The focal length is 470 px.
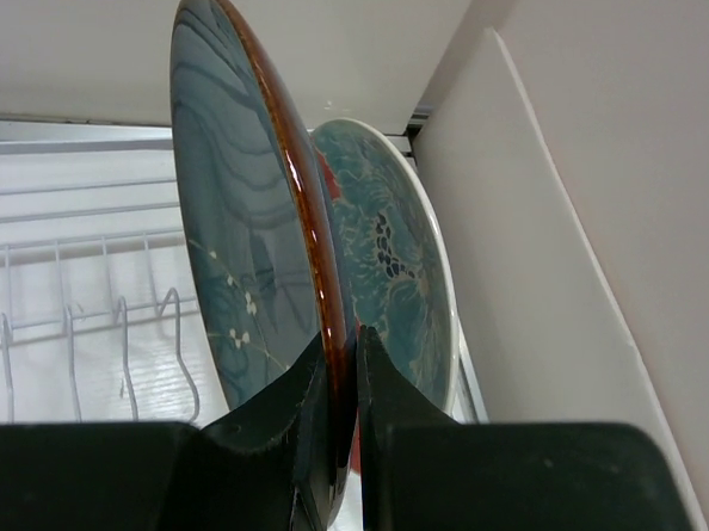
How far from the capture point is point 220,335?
10.89 inches

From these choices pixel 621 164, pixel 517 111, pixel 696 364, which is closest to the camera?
pixel 696 364

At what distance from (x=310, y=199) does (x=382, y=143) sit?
0.127m

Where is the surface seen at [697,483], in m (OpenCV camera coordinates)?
(0.209, 0.133, 0.276)

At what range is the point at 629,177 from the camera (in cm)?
30.6

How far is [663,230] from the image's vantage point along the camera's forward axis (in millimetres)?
287

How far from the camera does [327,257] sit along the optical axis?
0.368 ft

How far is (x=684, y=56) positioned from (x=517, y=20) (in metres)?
0.162

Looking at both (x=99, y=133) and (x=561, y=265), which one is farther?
(x=99, y=133)

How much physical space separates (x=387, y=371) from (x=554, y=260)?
12.21 inches

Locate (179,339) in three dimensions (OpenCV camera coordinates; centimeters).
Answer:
(-13.5, 5.7, 36.5)

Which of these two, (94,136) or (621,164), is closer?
(621,164)

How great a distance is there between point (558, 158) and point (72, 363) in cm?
39.0

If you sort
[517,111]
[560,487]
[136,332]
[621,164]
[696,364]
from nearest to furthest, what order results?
[560,487], [696,364], [621,164], [136,332], [517,111]

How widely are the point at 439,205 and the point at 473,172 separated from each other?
6.4 centimetres

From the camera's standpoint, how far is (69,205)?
386 mm

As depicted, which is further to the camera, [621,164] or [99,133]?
[99,133]

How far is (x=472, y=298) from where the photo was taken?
46.9 centimetres

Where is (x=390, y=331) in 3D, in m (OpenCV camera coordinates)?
(0.020, 0.037, 0.264)

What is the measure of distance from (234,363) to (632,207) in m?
0.271

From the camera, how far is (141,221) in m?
0.399

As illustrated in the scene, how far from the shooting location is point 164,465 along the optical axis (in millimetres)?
32

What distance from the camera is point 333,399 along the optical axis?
100mm
